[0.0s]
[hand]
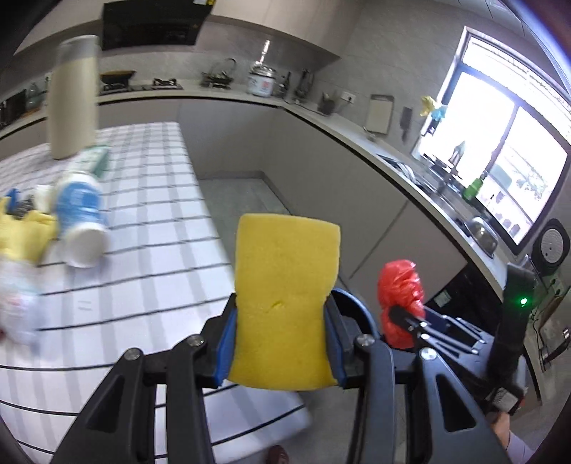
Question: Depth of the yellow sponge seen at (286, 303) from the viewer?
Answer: 0.100 m.

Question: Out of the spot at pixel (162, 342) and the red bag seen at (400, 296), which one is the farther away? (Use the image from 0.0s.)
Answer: The red bag seen at (400, 296).

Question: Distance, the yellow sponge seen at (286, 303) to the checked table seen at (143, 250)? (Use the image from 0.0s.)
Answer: 0.156 m.

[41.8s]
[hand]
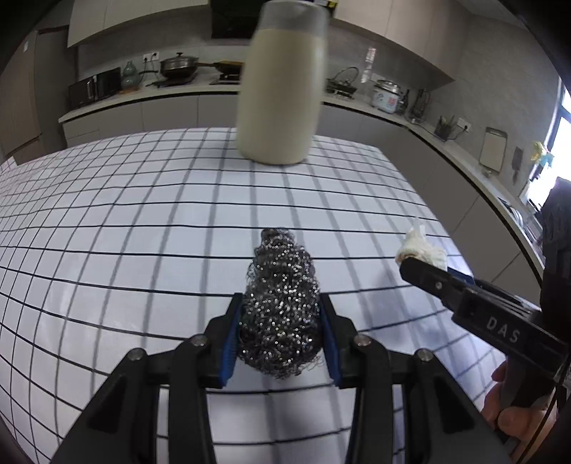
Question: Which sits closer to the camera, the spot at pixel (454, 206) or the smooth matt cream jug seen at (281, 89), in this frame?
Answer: The smooth matt cream jug seen at (281, 89).

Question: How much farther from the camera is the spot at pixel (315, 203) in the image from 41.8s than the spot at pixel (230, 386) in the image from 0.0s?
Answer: 0.152 m.

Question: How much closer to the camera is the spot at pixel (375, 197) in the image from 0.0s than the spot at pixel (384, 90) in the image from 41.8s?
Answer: 0.171 m.

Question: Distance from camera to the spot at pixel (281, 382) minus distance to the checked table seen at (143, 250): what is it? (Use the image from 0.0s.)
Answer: -0.092 m.

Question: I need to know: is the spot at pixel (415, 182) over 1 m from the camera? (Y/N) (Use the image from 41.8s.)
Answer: Y.

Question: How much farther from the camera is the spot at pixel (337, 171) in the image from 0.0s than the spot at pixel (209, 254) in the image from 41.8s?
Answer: 1.134 m.

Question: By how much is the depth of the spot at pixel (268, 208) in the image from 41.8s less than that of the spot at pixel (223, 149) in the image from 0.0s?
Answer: 1.440 m.

